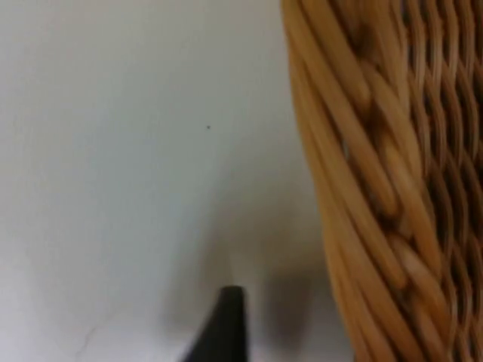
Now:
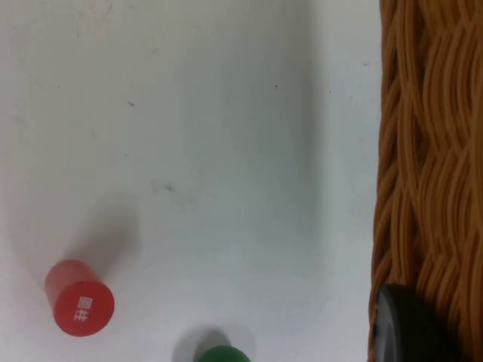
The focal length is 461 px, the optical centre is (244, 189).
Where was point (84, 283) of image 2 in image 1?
out of view
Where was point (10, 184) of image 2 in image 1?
out of view
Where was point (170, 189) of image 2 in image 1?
out of view
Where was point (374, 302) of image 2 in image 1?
on the gripper
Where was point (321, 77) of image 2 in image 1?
out of view
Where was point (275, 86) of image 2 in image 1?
out of view
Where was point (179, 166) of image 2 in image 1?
out of view
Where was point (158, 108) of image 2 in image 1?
out of view
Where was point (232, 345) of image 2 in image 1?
out of view
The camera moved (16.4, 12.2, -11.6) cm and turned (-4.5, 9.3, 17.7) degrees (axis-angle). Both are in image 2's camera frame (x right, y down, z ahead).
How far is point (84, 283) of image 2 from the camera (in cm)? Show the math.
In image 1: out of view, so can't triangulate
Depth ~ 23.3 cm
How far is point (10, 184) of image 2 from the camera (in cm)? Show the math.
In image 1: out of view, so can't triangulate
Depth ~ 26.8 cm
